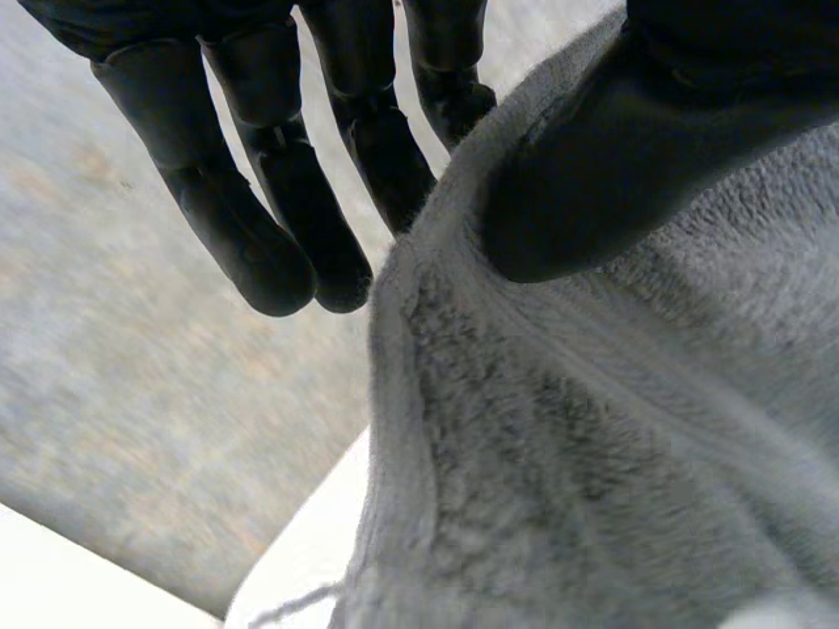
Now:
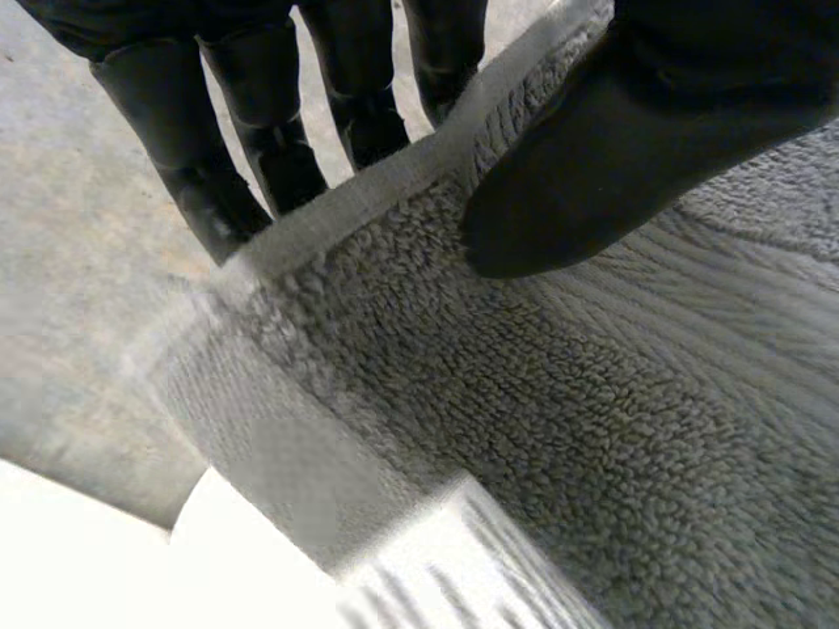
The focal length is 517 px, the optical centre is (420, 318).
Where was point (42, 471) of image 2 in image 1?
[111, 556]
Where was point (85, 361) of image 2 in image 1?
[159, 454]
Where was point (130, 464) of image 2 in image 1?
[190, 552]
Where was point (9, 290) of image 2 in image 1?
[100, 388]
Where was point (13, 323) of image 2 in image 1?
[101, 418]
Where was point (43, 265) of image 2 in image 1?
[132, 366]
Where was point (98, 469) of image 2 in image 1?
[161, 556]
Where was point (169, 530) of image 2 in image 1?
[221, 619]
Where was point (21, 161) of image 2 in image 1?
[123, 274]
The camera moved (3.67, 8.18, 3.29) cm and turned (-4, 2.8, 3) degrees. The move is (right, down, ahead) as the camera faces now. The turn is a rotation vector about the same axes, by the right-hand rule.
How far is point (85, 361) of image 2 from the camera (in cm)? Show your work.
Same point in image 1: (159, 454)
Lens distortion: small
Without the rotation = (159, 454) rotated by (4, -2.8, -3) degrees = (138, 433)
Disparity in y = 433 - 361 = 72 px
Pixels from centre = 433 - 318 = 115 px
Depth = (focal length × move down - pixels from centre × move ahead) / disparity = (517 × 8.18 - 115 × 3.29) / 72 = (4229.06 - 378.35) / 72 = 3850.71 / 72 = 53.5 cm
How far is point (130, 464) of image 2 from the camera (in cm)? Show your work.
Same point in image 1: (190, 552)
Lens distortion: small
Without the rotation = (190, 552) rotated by (4, -2.8, -3) degrees = (178, 527)
Disparity in y = 527 - 464 = 63 px
Pixels from centre = 527 - 318 = 209 px
Depth = (focal length × move down - pixels from centre × move ahead) / disparity = (517 × 8.18 - 209 × 3.29) / 63 = (4229.06 - 687.61) / 63 = 3541.45 / 63 = 56.2 cm
